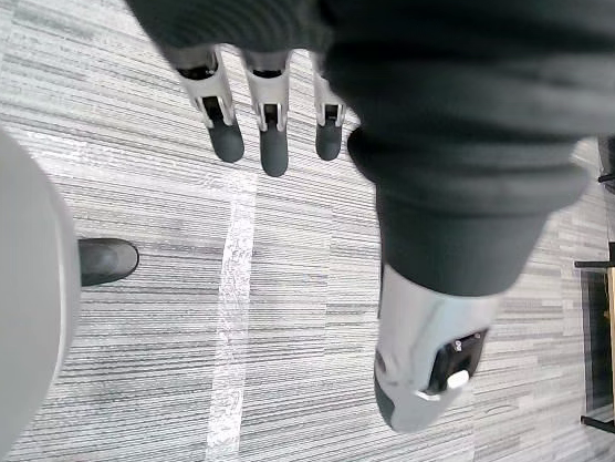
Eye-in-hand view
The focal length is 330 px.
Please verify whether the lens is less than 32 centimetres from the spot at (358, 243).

No.

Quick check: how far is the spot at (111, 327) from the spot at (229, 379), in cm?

21 centimetres.

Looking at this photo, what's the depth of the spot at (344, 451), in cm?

68 centimetres.

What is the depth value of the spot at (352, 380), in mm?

692 millimetres.

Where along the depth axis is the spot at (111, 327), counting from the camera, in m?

0.52 metres.

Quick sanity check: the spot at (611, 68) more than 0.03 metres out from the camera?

Yes.

